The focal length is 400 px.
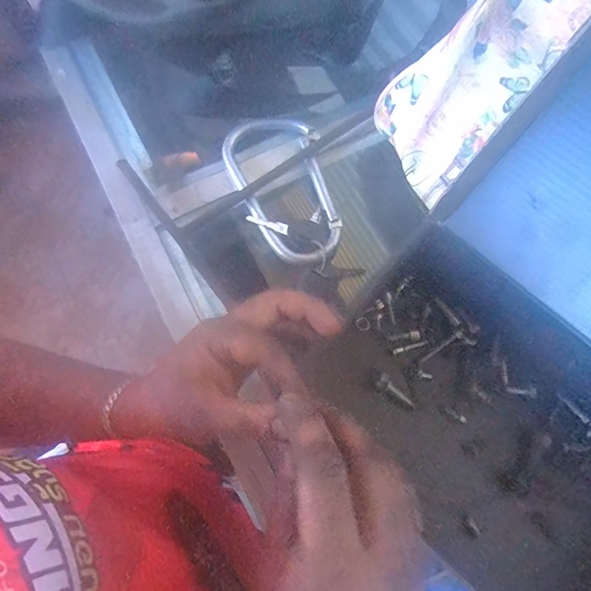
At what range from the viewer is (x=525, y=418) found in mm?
318

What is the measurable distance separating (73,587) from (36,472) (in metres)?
0.071

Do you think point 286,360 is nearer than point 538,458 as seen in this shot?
Yes

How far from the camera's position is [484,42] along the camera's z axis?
295 millimetres

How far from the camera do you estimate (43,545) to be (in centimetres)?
21.7

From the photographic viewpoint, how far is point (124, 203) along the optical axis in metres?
0.368

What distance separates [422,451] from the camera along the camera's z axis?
32.1 cm

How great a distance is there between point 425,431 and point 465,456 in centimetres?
3.4

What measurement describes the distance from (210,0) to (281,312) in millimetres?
302

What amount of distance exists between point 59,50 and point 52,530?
0.430 meters

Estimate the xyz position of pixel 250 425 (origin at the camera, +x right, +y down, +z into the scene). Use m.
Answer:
(-0.025, 0.072, 0.222)

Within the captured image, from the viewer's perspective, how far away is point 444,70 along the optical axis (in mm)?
293

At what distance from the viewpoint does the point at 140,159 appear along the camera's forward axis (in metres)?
0.386

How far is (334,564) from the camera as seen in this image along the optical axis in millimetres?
158

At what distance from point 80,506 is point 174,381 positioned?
4.31 inches

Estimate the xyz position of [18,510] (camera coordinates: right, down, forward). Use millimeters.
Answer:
(-152, 118, 222)

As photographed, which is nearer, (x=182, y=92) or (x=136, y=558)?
(x=136, y=558)

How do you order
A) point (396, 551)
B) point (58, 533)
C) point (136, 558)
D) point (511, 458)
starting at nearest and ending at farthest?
point (396, 551) < point (58, 533) < point (136, 558) < point (511, 458)

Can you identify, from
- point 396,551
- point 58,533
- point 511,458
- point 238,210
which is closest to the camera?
point 396,551

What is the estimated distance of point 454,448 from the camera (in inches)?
12.61

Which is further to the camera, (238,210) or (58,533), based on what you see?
(238,210)

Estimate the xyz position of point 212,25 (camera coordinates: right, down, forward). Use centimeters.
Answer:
(-7.6, -25.0, 37.3)

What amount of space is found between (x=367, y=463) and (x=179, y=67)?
38.3 cm
